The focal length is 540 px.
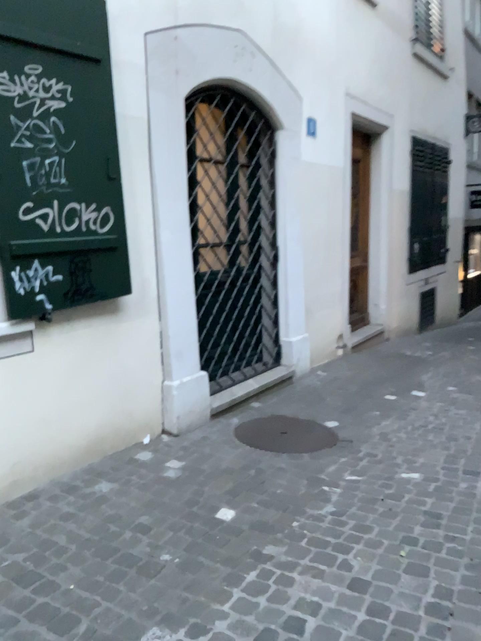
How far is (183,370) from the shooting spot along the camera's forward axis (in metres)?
3.70

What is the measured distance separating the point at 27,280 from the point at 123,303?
28.5 inches

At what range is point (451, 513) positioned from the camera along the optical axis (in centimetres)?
260

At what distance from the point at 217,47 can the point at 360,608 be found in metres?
3.59

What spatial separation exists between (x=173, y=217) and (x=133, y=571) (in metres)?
2.19

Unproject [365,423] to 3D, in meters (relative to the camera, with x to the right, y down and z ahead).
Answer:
(0.93, 0.81, 3.94)

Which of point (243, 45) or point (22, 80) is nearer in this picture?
point (22, 80)

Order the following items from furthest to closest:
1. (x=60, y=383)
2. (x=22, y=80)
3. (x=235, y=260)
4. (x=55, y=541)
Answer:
1. (x=235, y=260)
2. (x=60, y=383)
3. (x=22, y=80)
4. (x=55, y=541)

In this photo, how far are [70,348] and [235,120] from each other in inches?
96.1

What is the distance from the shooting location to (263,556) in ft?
7.38

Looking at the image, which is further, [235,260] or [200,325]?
[235,260]

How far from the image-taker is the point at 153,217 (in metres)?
3.45

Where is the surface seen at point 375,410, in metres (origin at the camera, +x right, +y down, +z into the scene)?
(1.08, 0.77, 4.24)

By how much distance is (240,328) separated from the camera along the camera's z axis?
461 centimetres

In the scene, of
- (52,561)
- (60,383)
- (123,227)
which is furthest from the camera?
(123,227)

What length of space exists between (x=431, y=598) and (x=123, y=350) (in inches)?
83.9

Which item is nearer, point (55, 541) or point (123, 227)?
point (55, 541)

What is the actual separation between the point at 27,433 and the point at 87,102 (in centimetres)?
178

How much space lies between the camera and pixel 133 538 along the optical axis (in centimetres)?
238

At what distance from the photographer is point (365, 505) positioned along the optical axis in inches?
105

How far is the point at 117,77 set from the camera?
3.12 metres

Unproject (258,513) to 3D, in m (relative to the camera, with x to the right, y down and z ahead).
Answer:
(0.09, 0.97, 2.61)

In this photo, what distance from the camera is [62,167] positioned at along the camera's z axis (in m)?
2.77
